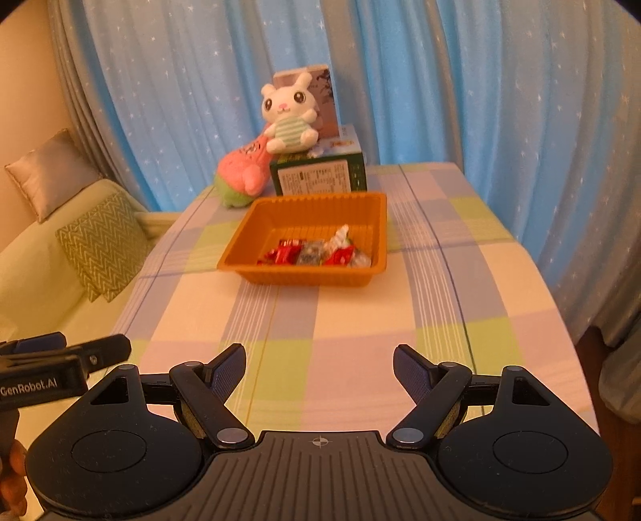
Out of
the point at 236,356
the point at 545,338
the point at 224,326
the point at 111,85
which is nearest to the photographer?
the point at 236,356

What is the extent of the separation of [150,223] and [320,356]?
126.2cm

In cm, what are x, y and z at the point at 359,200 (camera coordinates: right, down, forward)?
(7.5, -14.6, 55.7)

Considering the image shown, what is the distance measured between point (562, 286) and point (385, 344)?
110.2cm

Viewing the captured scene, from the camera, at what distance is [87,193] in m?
1.109

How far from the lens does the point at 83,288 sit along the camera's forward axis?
3.650 ft

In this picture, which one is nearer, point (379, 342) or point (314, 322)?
point (379, 342)

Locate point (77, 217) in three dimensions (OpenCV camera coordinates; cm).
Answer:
(-109.2, -26.7, 101.1)

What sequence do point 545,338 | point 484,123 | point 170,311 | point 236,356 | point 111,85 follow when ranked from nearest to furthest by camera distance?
point 236,356 < point 545,338 < point 170,311 < point 484,123 < point 111,85

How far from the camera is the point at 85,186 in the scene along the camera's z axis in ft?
3.700

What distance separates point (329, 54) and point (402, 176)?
1.408 feet

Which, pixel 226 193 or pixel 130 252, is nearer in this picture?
pixel 226 193

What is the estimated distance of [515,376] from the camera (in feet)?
0.244

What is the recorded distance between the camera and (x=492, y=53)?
21.63 inches

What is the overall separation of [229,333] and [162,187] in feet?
3.972

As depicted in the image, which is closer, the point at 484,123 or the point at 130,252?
the point at 484,123

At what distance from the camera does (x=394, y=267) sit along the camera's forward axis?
19.65 inches

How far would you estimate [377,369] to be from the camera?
1.207 ft

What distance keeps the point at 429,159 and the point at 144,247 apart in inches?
50.26

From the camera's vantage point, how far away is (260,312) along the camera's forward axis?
0.475 meters

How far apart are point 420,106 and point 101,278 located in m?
1.394

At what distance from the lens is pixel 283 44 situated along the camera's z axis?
707 millimetres

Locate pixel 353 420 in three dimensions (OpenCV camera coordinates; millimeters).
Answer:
(40, 168, 322)
